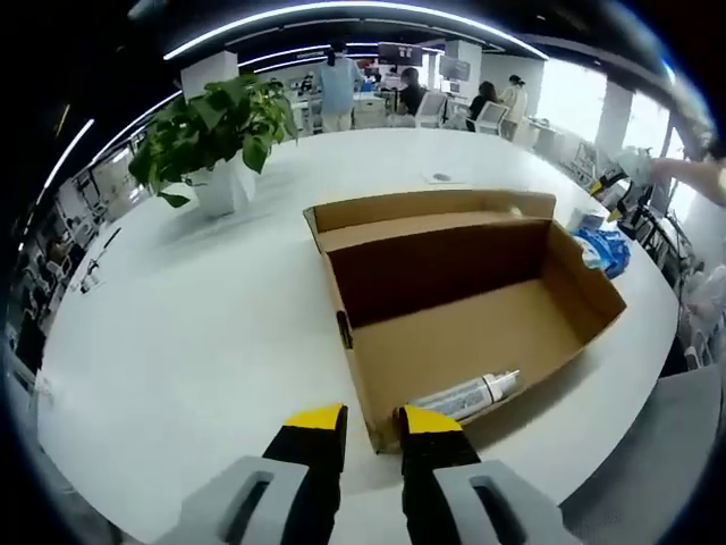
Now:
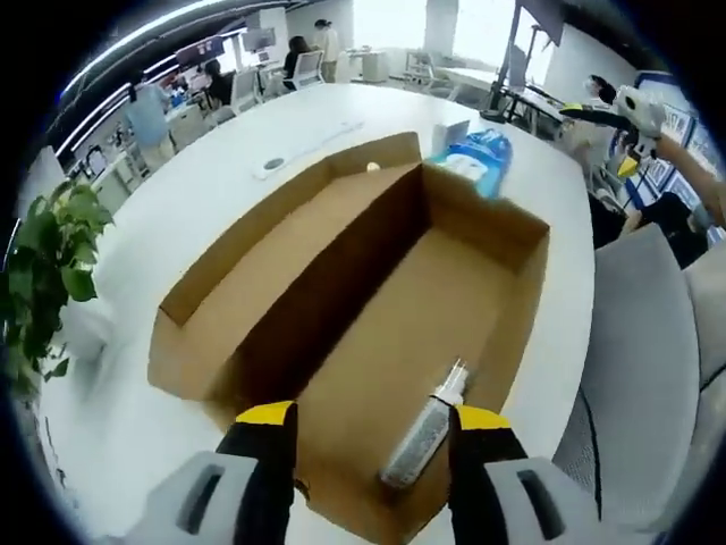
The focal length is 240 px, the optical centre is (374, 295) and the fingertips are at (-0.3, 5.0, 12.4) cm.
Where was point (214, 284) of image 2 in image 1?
[361, 223]
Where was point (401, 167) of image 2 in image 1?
[535, 217]
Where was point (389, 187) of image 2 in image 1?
[519, 225]
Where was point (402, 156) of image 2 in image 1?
[539, 211]
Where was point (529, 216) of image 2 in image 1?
[614, 292]
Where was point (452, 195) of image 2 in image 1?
[562, 255]
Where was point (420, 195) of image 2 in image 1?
[542, 249]
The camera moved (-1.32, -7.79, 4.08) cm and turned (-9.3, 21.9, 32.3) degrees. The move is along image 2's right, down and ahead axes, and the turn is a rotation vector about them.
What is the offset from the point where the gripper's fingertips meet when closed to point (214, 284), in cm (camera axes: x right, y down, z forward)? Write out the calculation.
In image 1: (361, 223)
Lens distortion: large, but it mostly cancels out here
With the camera's turn undone = (361, 223) rotated by (9.3, -21.9, -32.3) degrees = (204, 217)
Parallax in y = 217 - 284 = -67 px
Pixels from centre = 217 - 295 = -78 px
Depth = (focal length × move down - pixels from centre × move ahead) / parallax = (240 × (-7.79) - (-78) × 4.08) / (-67) = (-1869.6 - (-318.24)) / (-67) = -1551.36 / (-67) = 23.2 cm
Right of the camera ≈ -18.4 cm
Down from the camera ≈ -1.3 cm
From the fingertips = (right, down, depth) - fingertips = (-18.4, -1.3, 23.2) - (-0.3, 5.0, 12.4) = (-18.1, -6.3, 10.8) cm
Would closing now pinch that exact spot? no
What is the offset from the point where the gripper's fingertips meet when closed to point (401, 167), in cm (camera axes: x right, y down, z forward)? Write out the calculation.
In image 1: (535, 217)
Lens distortion: too large to triangulate
Depth ≈ 23.4 cm
Right of the camera ≈ 2.9 cm
Down from the camera ≈ -14.0 cm
From the fingertips = (right, down, depth) - fingertips = (2.9, -14.0, 23.4) - (-0.3, 5.0, 12.4) = (3.2, -19.0, 11.0) cm
Would closing now pinch that exact spot? no
